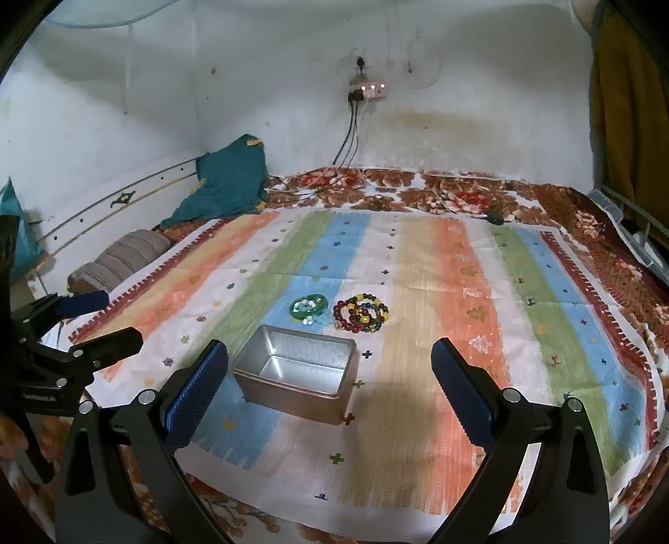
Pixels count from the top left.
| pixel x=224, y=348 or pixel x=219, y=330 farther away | pixel x=219, y=330 |
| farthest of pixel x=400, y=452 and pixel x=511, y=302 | pixel x=511, y=302 |
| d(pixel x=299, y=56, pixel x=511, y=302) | 126 centimetres |
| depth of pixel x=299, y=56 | 87 centimetres |
